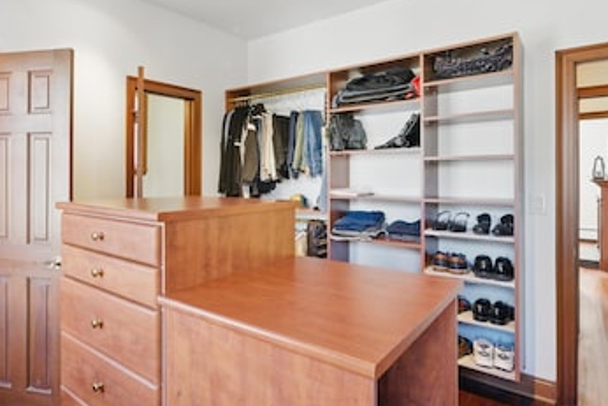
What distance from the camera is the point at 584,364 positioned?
141 inches

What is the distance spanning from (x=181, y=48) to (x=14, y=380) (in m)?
2.73

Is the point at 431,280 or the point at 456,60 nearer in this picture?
the point at 431,280

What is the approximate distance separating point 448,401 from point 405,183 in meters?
2.20

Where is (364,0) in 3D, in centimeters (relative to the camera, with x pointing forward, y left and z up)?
(328, -44, 165)

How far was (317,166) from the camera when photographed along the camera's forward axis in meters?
3.62

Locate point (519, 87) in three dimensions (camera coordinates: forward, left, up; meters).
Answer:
(2.73, -1.22, 0.72)

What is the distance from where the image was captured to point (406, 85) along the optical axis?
3.07 metres

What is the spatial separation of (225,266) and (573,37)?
2660 mm

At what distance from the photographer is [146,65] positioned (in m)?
2.90

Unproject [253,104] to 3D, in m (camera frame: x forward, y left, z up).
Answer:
(3.86, 0.54, 0.99)

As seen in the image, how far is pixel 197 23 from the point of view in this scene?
11.0ft

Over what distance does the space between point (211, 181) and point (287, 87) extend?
3.86ft

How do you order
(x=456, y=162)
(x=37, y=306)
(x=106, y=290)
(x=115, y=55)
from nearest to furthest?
1. (x=106, y=290)
2. (x=37, y=306)
3. (x=115, y=55)
4. (x=456, y=162)

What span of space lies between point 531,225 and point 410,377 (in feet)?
6.34

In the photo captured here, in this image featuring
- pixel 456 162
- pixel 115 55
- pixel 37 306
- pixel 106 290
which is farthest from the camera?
pixel 456 162

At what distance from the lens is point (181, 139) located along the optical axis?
3805mm

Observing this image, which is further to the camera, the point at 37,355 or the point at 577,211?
the point at 577,211

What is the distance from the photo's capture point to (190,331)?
1.05m

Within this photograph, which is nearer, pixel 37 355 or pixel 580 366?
pixel 37 355

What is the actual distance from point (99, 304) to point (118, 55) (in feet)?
7.01

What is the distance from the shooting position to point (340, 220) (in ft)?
11.4

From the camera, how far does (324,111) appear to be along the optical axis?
143 inches
